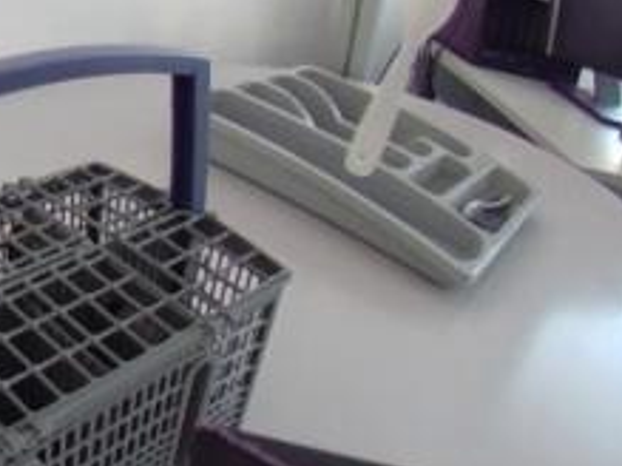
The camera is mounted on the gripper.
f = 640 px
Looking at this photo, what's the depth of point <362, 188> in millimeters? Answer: 660 mm
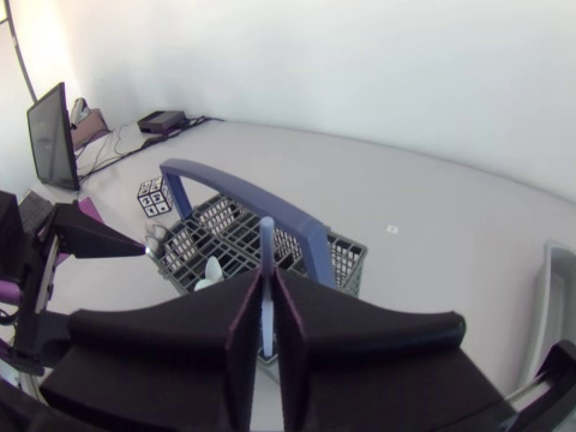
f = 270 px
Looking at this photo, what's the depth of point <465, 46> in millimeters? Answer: 374 mm
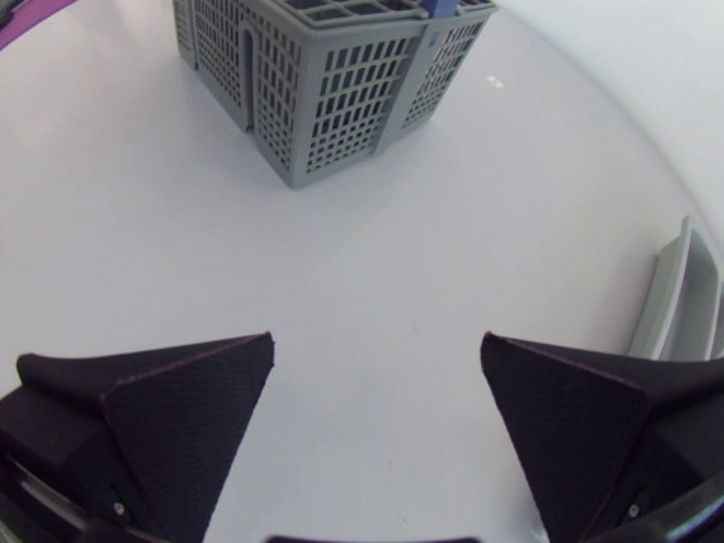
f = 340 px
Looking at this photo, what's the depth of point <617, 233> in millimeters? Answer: 275 mm
